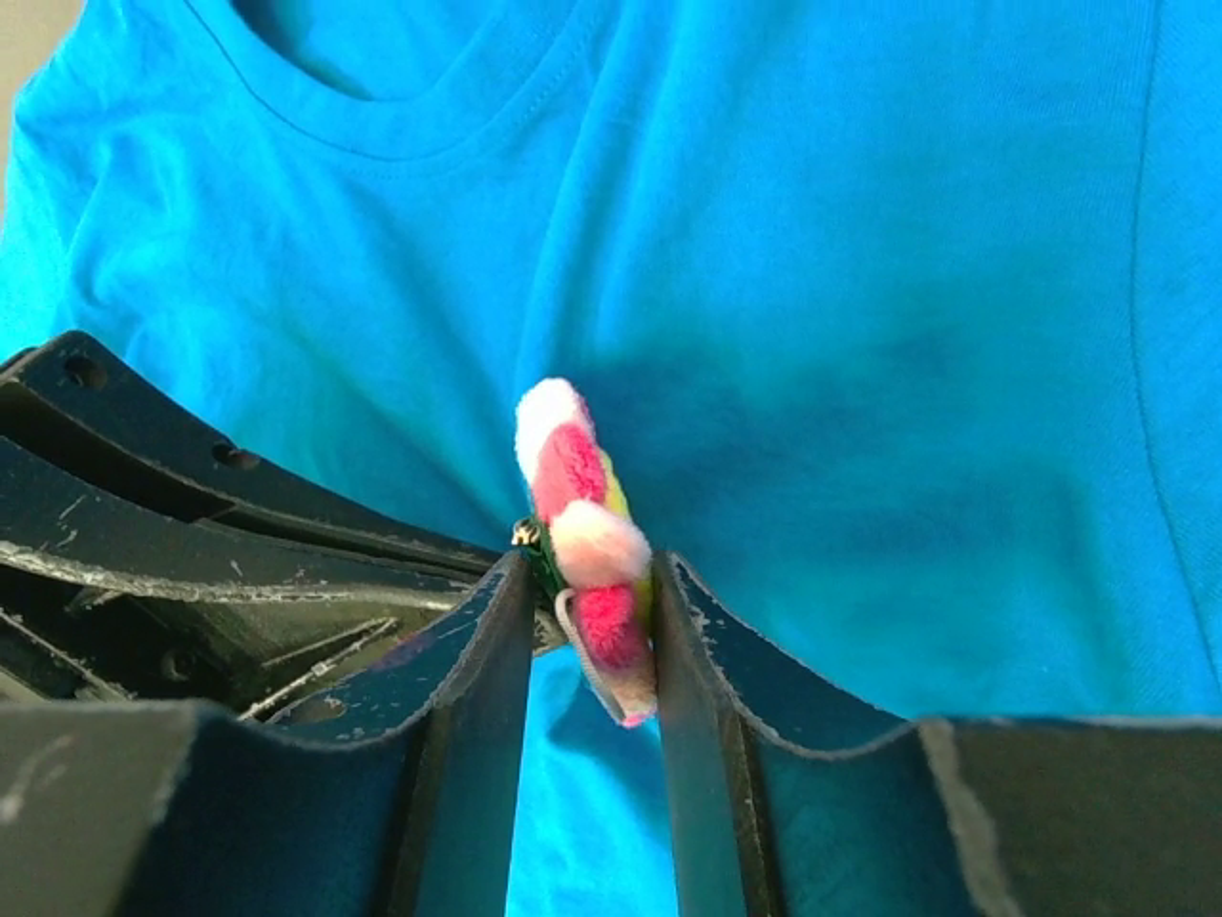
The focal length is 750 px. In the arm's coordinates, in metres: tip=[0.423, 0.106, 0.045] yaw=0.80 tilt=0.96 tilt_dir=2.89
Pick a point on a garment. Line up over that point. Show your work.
Garment: at (867, 272)
Where the gripper would land: (656, 547)
Gap right in the picture ~ 0.045 m
Gap up in the picture ~ 0.057 m
Picture right, in the arm's axes = (cos(yaw), sin(yaw)) = (cos(0.80), sin(0.80)) = (0.697, 0.717)
Picture up, in the arm's axes = (-sin(yaw), cos(yaw)) = (-0.717, 0.697)
Move = gap right * picture right + gap up * picture up = 0.045 * (0.697, 0.717) + 0.057 * (-0.717, 0.697) = (-0.010, 0.072) m
Target = tip + move = (0.423, 0.106) + (-0.010, 0.072) = (0.413, 0.178) m
Length of the move = sqrt((-0.010)**2 + 0.072**2) = 0.073 m
Lined up before the move (within 0.02 m)? 0.073 >= 0.02, so no
